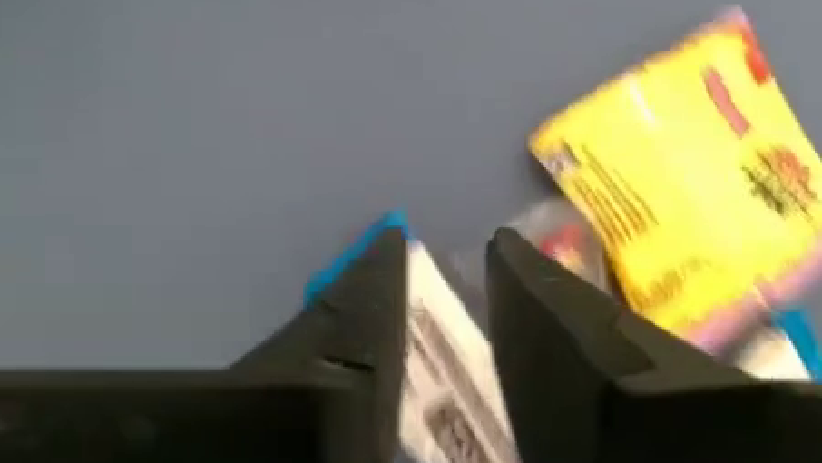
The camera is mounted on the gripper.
The separation between the fingertips and the yellow packet at (677, 155) measures 9.3 cm.
